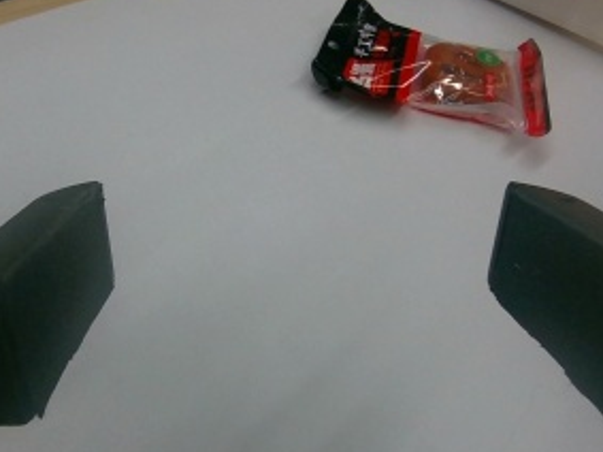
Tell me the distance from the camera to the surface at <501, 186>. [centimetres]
It's roughly 27.7 cm from the lens.

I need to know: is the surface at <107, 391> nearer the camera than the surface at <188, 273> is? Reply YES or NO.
YES

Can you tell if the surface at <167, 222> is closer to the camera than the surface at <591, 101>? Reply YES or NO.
YES

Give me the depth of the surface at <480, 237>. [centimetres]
Around 25.0 cm.

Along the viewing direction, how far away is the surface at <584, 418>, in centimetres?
The surface at <584, 418> sits about 19.6 cm away.

